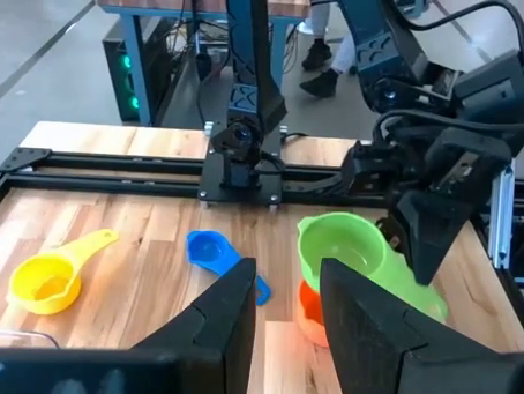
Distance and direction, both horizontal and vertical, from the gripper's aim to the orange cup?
1.7 inches right; 7.1 inches down
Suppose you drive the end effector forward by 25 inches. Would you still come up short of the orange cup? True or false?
false
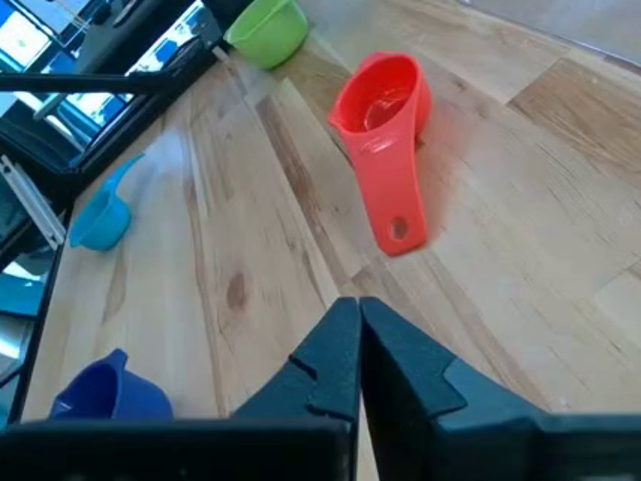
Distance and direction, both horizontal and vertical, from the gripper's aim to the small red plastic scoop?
1.0 inches right; 0.4 inches up
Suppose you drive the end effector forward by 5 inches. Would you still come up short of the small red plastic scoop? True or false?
true
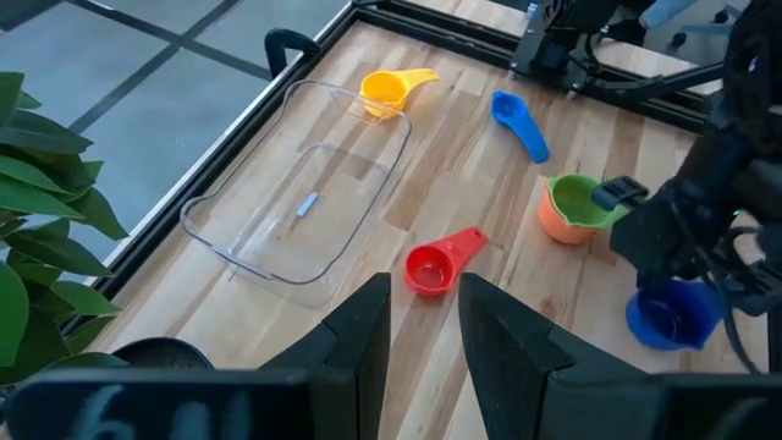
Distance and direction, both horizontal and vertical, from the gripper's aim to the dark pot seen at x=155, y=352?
8.7 inches left; 6.8 inches down
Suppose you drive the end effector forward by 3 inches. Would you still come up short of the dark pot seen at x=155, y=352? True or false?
true
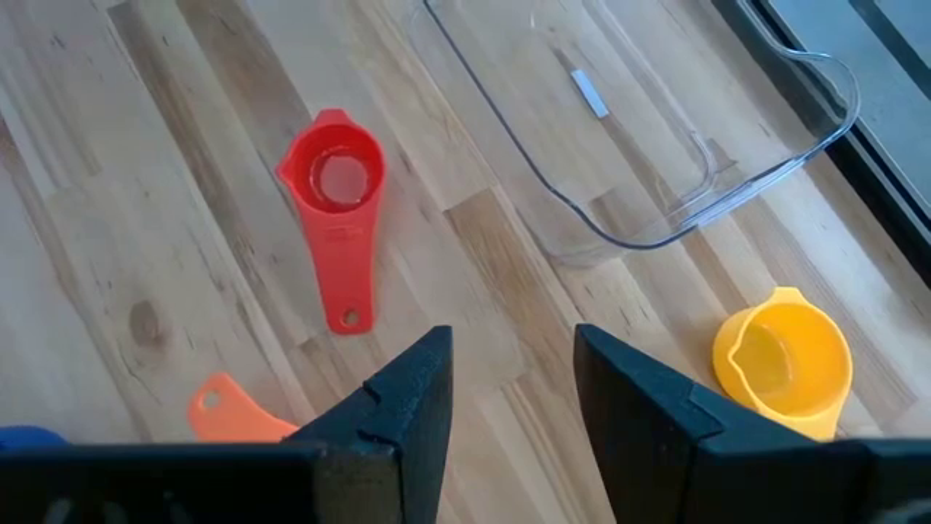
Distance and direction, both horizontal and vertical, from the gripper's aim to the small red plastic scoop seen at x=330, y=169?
4.2 inches left; 0.2 inches up
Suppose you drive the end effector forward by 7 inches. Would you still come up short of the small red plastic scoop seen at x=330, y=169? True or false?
true
